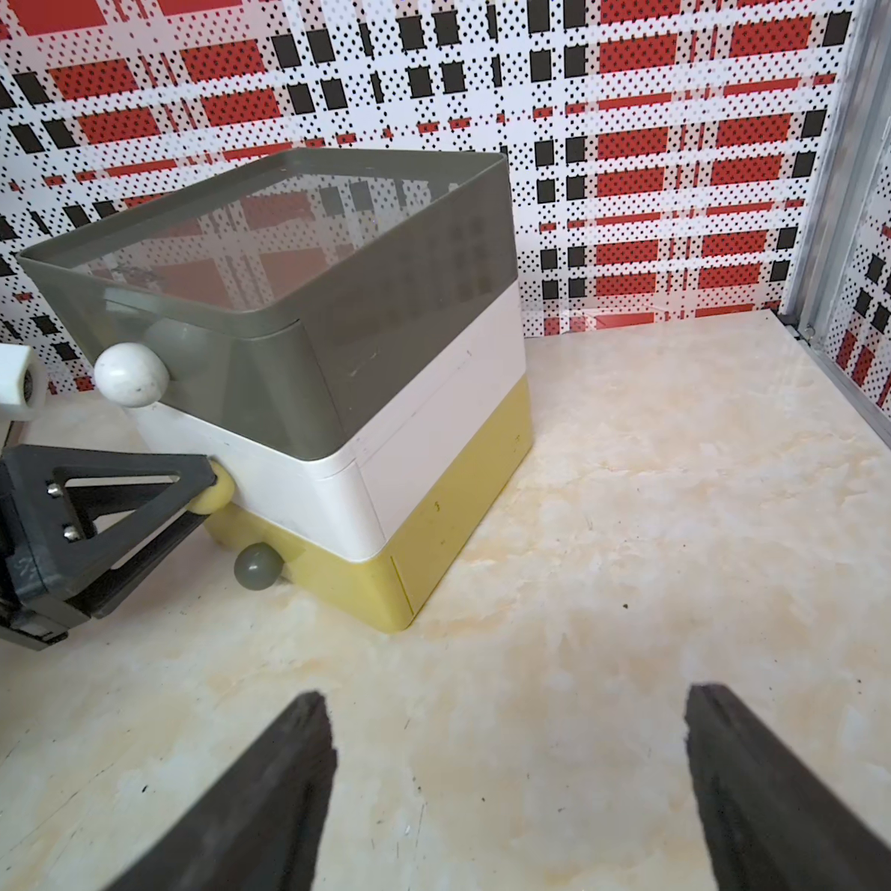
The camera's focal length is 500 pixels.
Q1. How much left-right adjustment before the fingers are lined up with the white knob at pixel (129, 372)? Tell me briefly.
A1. 0.175 meters left, more or less.

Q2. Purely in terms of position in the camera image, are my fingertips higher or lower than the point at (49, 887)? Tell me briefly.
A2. The fingertips are higher in the camera image.

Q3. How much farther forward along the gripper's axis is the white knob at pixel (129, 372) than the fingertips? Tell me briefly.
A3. About 0.157 meters along the axis.

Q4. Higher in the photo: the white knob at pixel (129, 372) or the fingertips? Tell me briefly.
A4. The white knob at pixel (129, 372) is higher in the photo.

